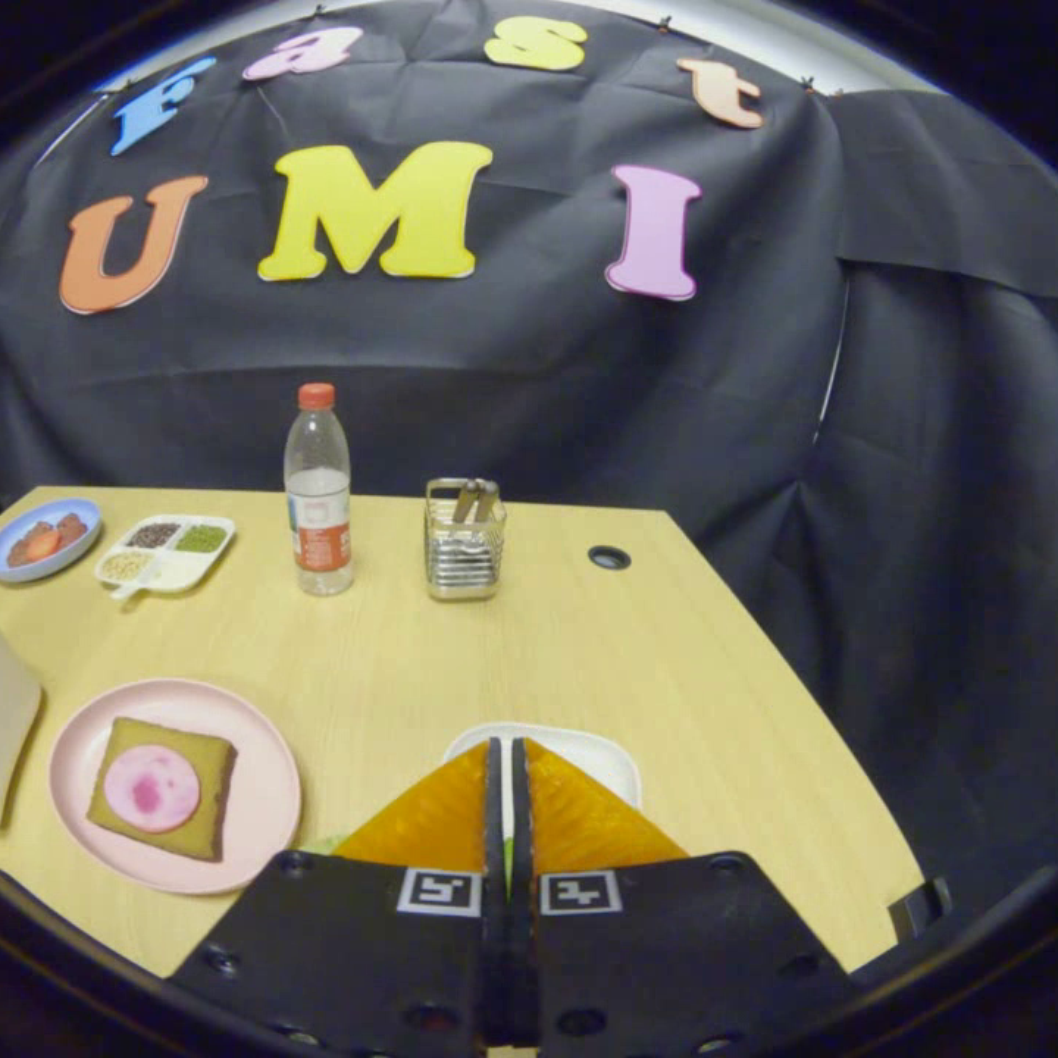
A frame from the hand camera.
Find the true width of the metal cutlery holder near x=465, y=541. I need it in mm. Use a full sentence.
In reality, the metal cutlery holder near x=465, y=541 is 78 millimetres wide.
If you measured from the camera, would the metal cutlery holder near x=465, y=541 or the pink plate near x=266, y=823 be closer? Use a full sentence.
The nearer to the camera, of the metal cutlery holder near x=465, y=541 and the pink plate near x=266, y=823, is the pink plate.
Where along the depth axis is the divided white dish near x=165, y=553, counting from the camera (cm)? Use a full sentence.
The depth of the divided white dish near x=165, y=553 is 43.6 centimetres.
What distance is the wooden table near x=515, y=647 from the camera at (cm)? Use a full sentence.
The camera is separated from the wooden table near x=515, y=647 by 43.4 centimetres.
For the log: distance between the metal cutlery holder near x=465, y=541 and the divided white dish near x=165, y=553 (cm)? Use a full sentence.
The Euclidean distance from the metal cutlery holder near x=465, y=541 to the divided white dish near x=165, y=553 measures 36.8 centimetres.
